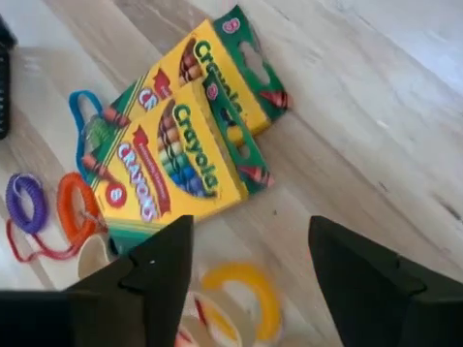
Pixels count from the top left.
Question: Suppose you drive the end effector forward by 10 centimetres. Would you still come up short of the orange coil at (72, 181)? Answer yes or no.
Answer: Yes

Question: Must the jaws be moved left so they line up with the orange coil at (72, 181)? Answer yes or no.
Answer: Yes

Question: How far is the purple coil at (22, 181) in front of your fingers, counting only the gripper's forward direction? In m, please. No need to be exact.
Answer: 0.16 metres

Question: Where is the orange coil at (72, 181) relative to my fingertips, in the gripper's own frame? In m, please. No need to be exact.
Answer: Left by 0.13 metres, then down by 0.04 metres, then forward by 0.14 metres

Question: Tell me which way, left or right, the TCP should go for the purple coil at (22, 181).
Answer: Left

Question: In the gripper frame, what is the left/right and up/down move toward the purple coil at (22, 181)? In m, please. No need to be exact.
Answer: Left by 0.19 metres, then down by 0.05 metres

